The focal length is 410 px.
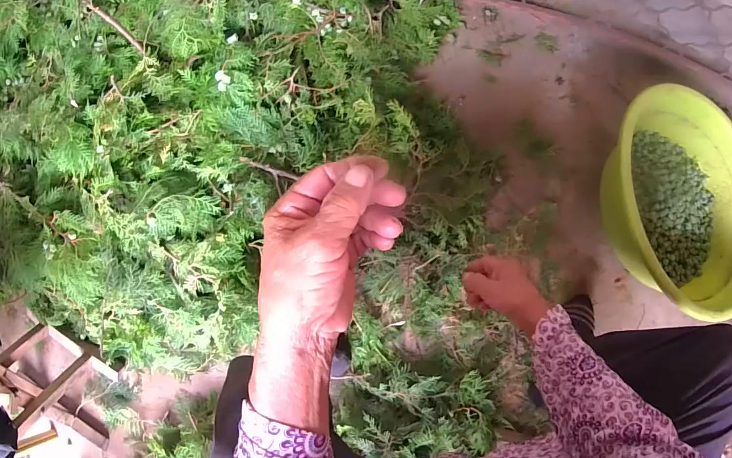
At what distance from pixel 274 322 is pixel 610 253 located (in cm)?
74.9

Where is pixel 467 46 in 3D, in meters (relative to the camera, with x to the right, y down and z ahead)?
(0.211, -0.405, 0.801)

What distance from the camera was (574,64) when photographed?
2.600ft

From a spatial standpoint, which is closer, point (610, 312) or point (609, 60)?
point (610, 312)

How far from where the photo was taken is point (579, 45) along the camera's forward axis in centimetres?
80.2

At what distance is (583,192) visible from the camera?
749 mm

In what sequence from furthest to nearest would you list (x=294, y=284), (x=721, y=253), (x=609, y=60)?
(x=609, y=60)
(x=721, y=253)
(x=294, y=284)

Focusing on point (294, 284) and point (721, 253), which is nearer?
point (294, 284)

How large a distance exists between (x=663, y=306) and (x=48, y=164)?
131.5 centimetres

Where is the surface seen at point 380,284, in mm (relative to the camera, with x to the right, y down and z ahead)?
(26, 97, 702)

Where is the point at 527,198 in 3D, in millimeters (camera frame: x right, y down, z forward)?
(316, -66, 754)

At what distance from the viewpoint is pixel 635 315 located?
0.702 metres

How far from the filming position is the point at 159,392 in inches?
27.21

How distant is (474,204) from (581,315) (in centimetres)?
30.0

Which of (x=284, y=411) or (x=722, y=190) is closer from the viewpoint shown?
(x=284, y=411)

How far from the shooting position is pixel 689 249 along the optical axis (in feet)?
2.233

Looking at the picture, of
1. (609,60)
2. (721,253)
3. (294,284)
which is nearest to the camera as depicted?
(294,284)

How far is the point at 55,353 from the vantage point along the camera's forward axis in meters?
0.710

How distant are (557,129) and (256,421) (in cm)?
79.4

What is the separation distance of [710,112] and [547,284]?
0.554m

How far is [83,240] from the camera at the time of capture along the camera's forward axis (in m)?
0.596

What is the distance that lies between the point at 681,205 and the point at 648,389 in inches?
20.21

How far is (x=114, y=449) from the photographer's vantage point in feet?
2.169
